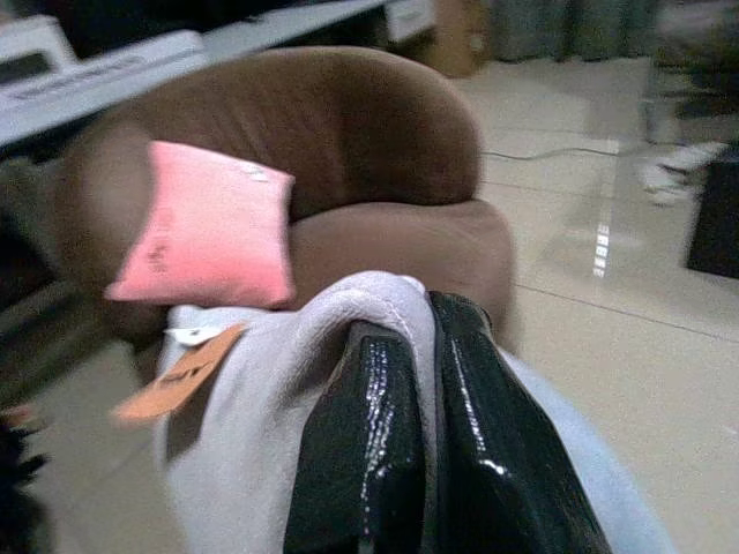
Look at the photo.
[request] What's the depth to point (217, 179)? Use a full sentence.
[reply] The camera is separated from point (217, 179) by 34.0in.
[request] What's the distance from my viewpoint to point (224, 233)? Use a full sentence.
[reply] The z-distance from the camera to point (224, 233) is 31.2in.
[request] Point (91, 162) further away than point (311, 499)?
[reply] yes
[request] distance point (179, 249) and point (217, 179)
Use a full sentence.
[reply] The real-world distance between point (179, 249) and point (217, 179) is approximately 6.9in.
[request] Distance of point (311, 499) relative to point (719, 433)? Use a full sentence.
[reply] From point (719, 433) to point (311, 499) it is 40.5in.
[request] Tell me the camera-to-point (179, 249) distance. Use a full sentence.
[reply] The depth of point (179, 249) is 29.8in.
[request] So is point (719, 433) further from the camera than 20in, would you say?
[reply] yes
